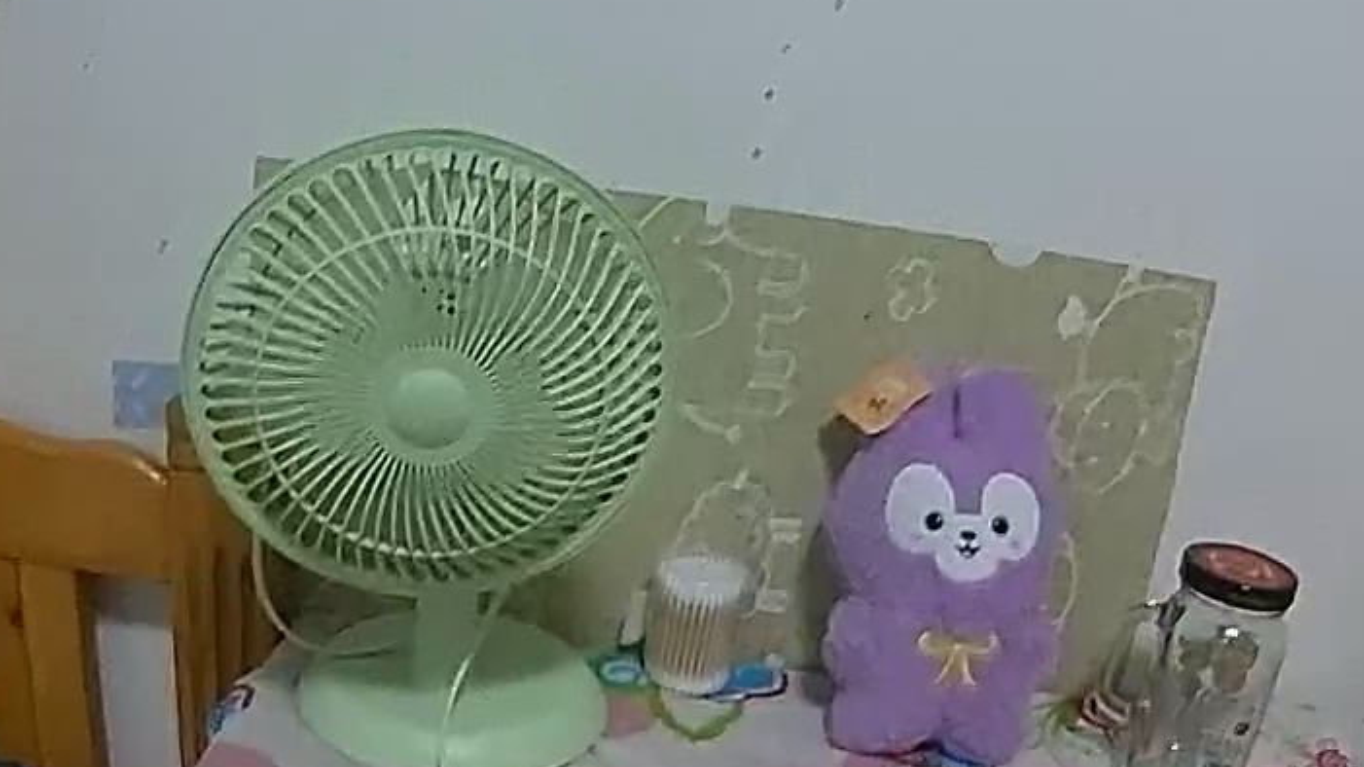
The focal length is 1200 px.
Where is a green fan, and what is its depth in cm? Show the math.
Pixel: (423, 355)
Edges: (185, 404), (626, 491)
Apparent size = sqrt((626 - 185)^2 + (491 - 404)^2) = 449 px
Real size ≈ 20.3 cm
Depth = focal length * real size / apparent size = 1200 * 20.3 / 449 = 54.3 cm
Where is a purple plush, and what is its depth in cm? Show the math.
Pixel: (942, 512)
Edges: (941, 743), (947, 381)
Apparent size = sqrt((947 - 941)^2 + (743 - 381)^2) = 362 px
Real size ≈ 20.8 cm
Depth = focal length * real size / apparent size = 1200 * 20.8 / 362 = 69.0 cm
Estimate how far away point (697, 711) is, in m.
0.687
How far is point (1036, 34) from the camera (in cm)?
63.4
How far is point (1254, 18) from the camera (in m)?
0.613
